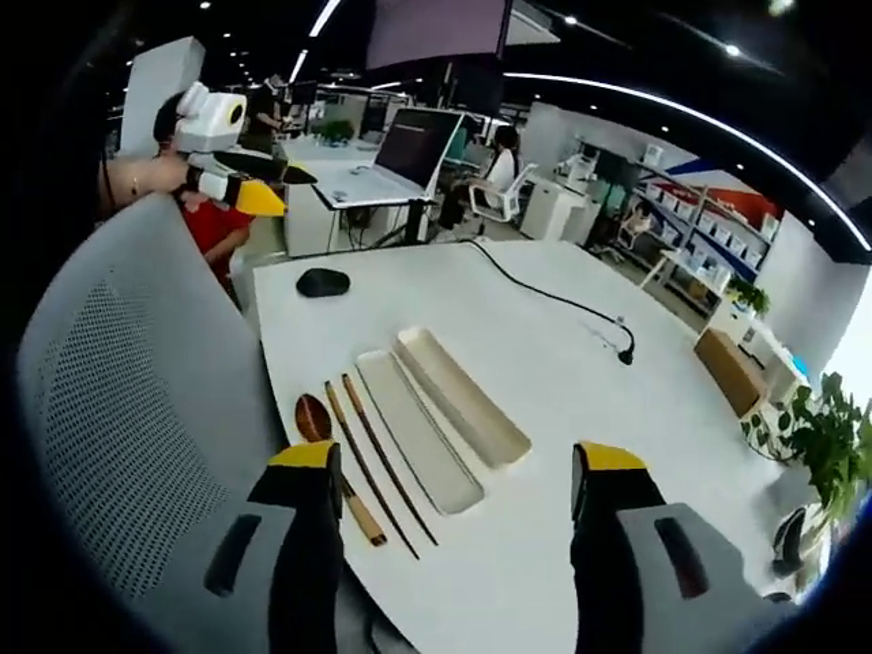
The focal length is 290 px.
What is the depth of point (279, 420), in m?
0.310
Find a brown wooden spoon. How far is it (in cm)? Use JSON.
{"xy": [312, 416], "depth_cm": 28.4}
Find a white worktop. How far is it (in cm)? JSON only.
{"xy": [572, 369], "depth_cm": 48.1}
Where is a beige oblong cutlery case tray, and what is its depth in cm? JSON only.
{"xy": [459, 397], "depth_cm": 37.2}
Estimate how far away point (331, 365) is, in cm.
36.8
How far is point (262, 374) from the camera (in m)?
0.333
